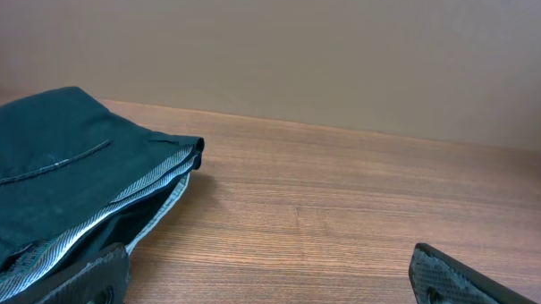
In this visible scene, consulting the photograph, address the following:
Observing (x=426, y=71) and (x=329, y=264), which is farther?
(x=426, y=71)

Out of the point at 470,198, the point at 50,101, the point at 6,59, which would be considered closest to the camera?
the point at 50,101

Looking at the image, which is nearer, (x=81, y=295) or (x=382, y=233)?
(x=81, y=295)

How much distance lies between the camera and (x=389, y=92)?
60.5 cm

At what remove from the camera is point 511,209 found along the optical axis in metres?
0.47

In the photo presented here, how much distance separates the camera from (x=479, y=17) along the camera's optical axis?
534 millimetres

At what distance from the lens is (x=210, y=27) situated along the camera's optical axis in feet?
1.72

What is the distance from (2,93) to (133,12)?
299 millimetres

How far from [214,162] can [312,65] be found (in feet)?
0.91

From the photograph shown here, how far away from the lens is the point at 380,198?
435 mm

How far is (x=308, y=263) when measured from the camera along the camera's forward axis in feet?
1.02

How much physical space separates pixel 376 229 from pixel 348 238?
1.90 inches

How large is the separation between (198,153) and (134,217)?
10.7 cm

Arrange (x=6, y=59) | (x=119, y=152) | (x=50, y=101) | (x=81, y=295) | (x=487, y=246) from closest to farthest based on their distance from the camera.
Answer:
1. (x=81, y=295)
2. (x=119, y=152)
3. (x=50, y=101)
4. (x=487, y=246)
5. (x=6, y=59)

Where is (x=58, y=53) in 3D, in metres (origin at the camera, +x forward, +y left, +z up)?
(0.534, 0.391, 0.183)

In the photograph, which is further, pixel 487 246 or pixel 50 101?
pixel 487 246

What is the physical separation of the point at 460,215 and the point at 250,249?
32.8 centimetres

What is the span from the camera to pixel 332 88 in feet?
1.95

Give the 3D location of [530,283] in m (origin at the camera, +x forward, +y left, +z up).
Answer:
(0.334, -0.306, -0.155)

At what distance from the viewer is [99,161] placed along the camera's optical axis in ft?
0.97

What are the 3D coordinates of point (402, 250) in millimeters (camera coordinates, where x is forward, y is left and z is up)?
(348, -160, -120)

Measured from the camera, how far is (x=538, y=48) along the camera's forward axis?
0.57m

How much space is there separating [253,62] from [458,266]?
0.53 m
